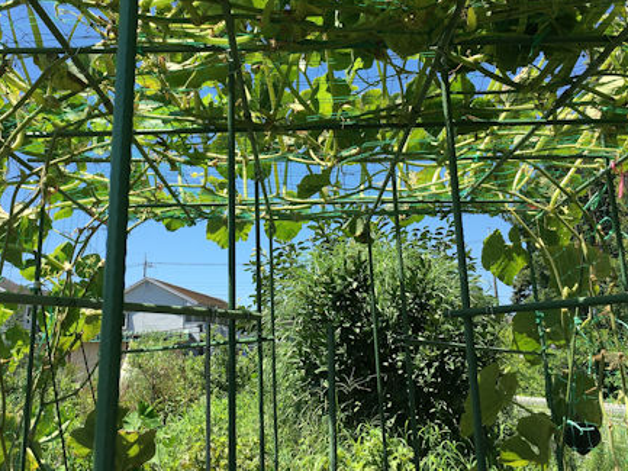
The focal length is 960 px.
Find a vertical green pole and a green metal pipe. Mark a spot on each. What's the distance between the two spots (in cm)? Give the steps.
Vertical green pole: pixel (405, 309), depth ≈ 353.8 cm
Green metal pipe: pixel (366, 125), depth ≈ 300.8 cm
Gap in the image plane ≈ 71.0 cm
Depth gap = 353.8 - 300.8 = 53.0 cm
Straight-line distance = √(gap in the image plane² + depth gap²) = √(71.0² + 53.0²) = 88.6 cm
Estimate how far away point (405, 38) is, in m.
2.505
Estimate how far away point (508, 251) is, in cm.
380.6
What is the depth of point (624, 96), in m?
2.809
